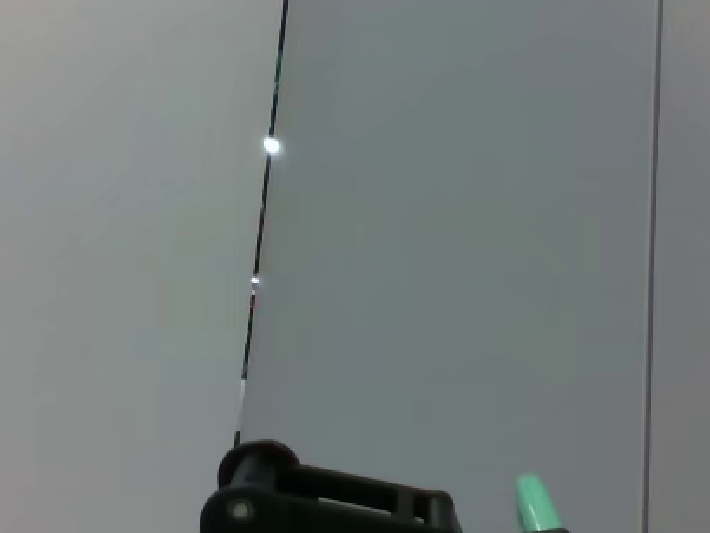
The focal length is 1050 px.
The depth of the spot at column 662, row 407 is 583 mm.
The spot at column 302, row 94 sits 925 mm from the camera.
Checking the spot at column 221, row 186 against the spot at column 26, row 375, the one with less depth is the spot at column 26, row 375.
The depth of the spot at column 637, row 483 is 585 mm.
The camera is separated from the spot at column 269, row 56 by 954 mm.
